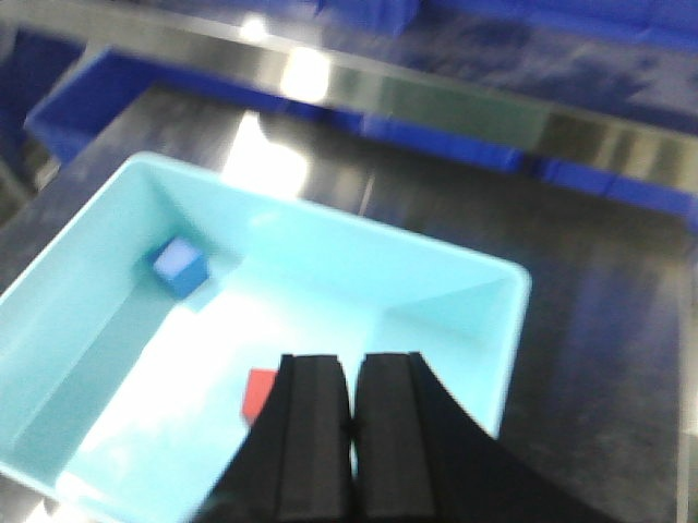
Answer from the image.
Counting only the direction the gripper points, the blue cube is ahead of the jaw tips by 320 mm.
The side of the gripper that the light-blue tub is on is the right.
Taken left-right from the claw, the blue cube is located 140 mm to the left.
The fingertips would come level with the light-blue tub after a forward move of 247 mm.
